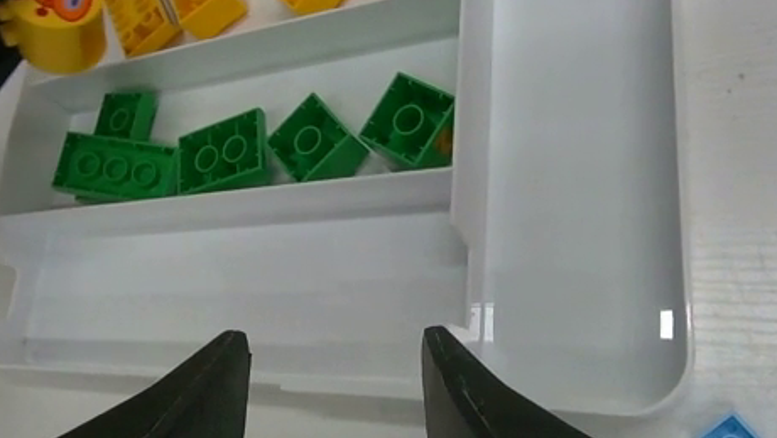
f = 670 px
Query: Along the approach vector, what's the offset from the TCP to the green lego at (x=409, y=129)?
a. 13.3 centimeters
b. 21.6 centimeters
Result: a. 13.3 centimeters
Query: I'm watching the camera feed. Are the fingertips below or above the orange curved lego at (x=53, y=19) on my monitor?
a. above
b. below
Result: b. below
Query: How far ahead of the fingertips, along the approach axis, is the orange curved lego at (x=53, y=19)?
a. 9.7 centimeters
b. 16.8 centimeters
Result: b. 16.8 centimeters
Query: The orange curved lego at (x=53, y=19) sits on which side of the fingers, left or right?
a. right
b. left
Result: b. left
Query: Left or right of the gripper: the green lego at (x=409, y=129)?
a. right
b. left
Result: a. right
